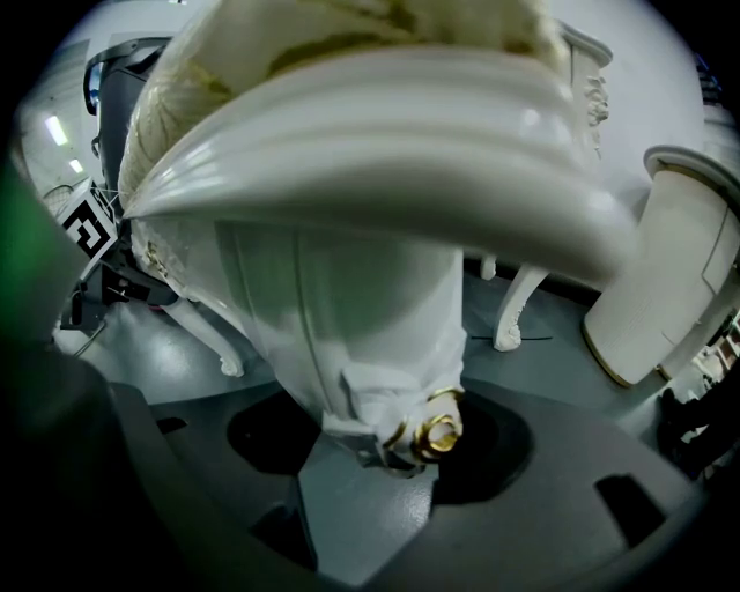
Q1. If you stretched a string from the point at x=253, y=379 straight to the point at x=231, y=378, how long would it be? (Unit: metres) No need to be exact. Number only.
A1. 0.06

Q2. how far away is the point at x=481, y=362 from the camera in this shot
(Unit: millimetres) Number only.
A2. 435

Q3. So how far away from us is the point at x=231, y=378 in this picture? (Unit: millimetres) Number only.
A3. 330

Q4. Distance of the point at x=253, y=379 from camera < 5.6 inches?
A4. no

